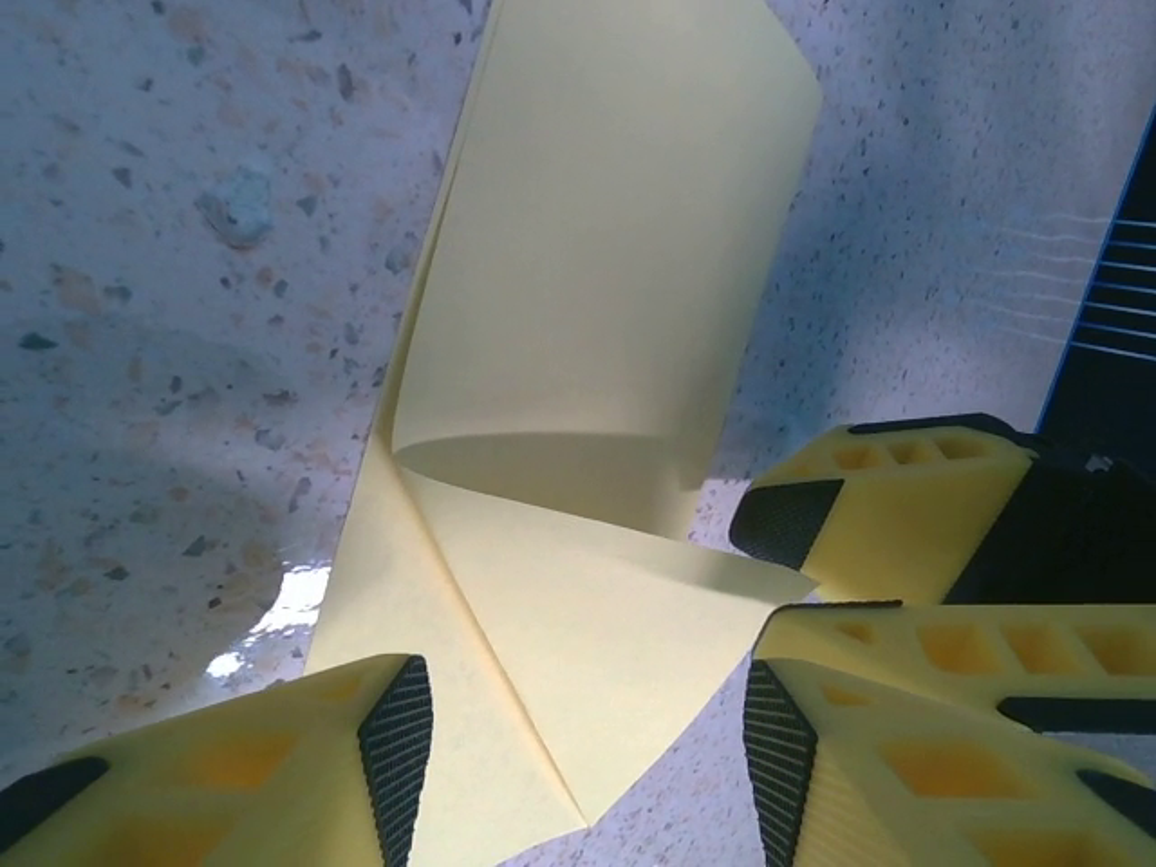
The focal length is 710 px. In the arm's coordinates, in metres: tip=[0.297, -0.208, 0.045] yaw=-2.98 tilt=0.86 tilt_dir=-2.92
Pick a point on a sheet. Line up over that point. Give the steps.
Sheet: pixel (605, 307)
Where the gripper would land: (420, 580)
Gap right in the picture ≈ 0.045 m
Gap up in the picture ≈ 0.036 m
Picture right, in the arm's axes = (cos(yaw), sin(yaw)) = (cos(-2.98), sin(-2.98)) = (-0.987, -0.161)
Picture up, in the arm's axes = (-sin(yaw), cos(yaw)) = (0.161, -0.987)
Move = gap right × picture right + gap up × picture up = 0.045 × (-0.987, -0.161) + 0.036 × (0.161, -0.987) = (-0.039, -0.043) m
Goal = tip + move = (0.297, -0.208) + (-0.039, -0.043) = (0.258, -0.251) m
Distance to move = √((-0.039)² + (-0.043)²) = 0.058 m
Lined up before moving (within 0.02 m)? 0.058 ≥ 0.02, so no
